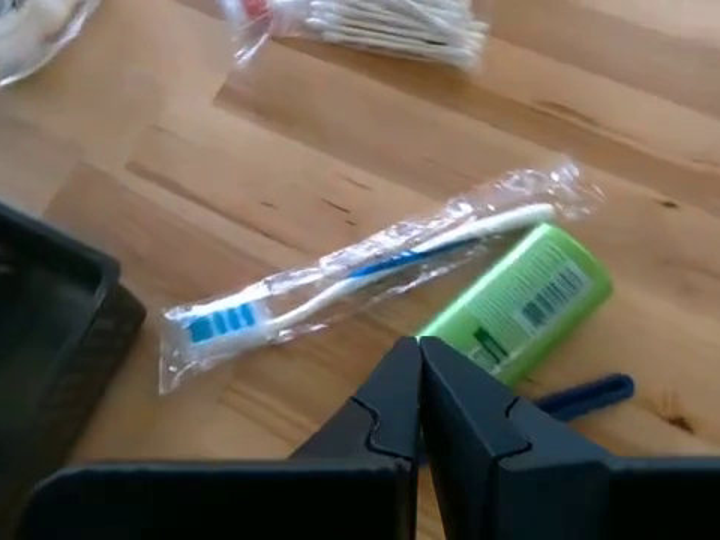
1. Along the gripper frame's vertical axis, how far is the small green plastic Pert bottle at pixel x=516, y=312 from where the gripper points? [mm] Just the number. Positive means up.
-21
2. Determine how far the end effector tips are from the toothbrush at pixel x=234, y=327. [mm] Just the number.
110
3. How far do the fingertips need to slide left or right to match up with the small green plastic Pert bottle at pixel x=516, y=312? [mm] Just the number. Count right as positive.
39
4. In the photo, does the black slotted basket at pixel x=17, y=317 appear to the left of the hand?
Yes
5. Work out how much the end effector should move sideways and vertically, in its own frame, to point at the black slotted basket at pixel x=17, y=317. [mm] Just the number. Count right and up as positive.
[-169, -37]
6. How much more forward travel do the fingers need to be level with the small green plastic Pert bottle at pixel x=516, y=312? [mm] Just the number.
64
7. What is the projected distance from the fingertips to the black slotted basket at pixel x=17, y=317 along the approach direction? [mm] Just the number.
93
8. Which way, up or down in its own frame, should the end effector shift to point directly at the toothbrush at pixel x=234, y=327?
down
